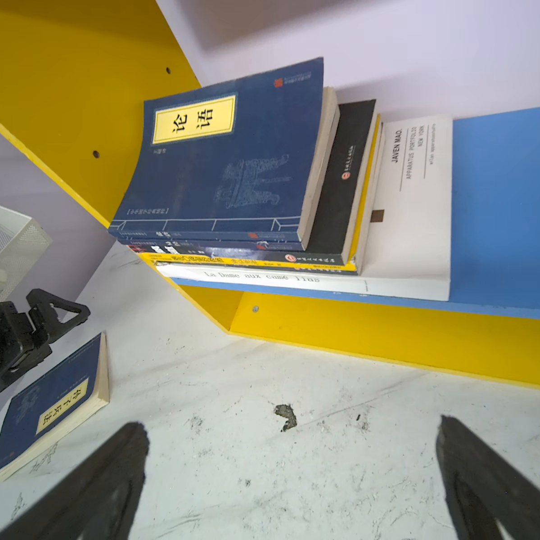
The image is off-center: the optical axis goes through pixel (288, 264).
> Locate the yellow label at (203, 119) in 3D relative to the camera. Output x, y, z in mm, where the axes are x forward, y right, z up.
(262, -73, 115)
